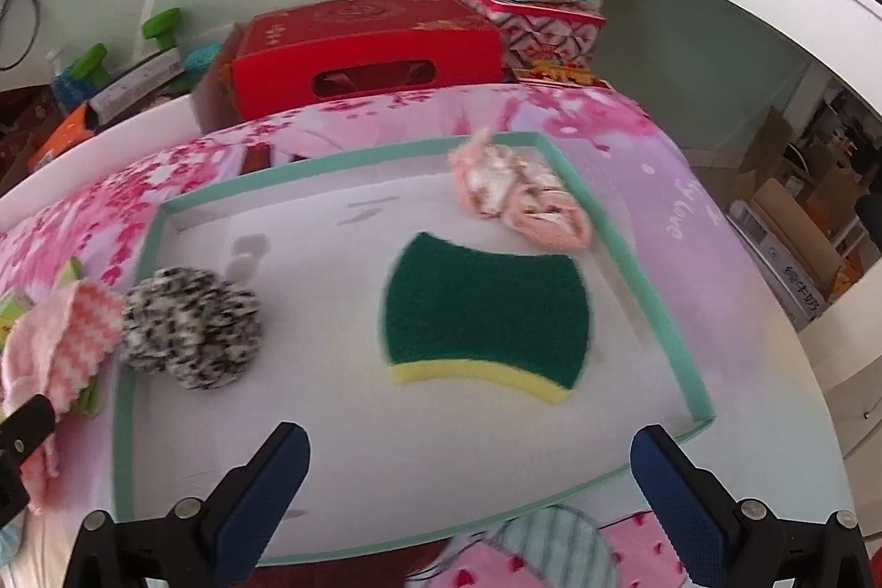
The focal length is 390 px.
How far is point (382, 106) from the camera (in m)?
0.32
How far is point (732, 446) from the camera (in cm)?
18.4
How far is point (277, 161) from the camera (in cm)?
27.3
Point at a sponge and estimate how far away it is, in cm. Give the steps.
Position in the image: (461, 313)
Edges: (384, 303), (589, 331)
Apparent size = √((589 − 384)² + (331 − 303)²) = 207 px
Physical size ≈ 9.7 cm
Depth = focal length × physical size ÷ apparent size = 390 × 9.7 ÷ 207 = 18.3 cm
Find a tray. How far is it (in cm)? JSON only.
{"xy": [426, 461], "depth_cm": 17.0}
